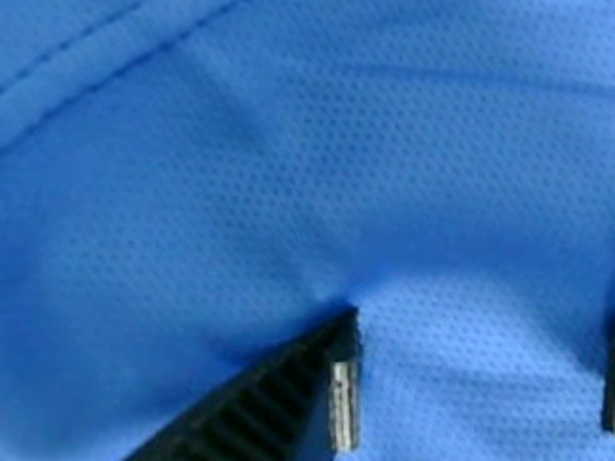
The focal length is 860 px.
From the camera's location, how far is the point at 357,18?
11.3cm

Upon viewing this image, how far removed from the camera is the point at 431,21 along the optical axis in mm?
112

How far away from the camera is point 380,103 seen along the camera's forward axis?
116 mm

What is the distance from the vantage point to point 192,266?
0.12 meters

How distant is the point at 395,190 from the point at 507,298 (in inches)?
0.97

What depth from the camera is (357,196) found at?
11.9 cm

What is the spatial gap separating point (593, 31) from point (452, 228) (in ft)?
0.11

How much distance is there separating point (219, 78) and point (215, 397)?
4.1 centimetres

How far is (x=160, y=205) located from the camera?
4.71 inches

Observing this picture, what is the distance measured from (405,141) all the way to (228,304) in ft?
0.11

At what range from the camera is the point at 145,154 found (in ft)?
0.39

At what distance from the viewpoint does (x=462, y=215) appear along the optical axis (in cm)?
12.0

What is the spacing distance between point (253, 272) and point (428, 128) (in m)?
0.03

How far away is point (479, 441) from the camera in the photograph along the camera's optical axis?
13.6 centimetres

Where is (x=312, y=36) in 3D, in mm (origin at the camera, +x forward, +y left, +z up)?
(113, -1, 26)

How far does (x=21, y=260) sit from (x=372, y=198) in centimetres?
4.9

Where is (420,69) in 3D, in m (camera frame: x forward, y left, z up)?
(0.115, -0.015, 0.022)

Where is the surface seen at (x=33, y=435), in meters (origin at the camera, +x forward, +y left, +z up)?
(0.132, 0.040, -0.030)
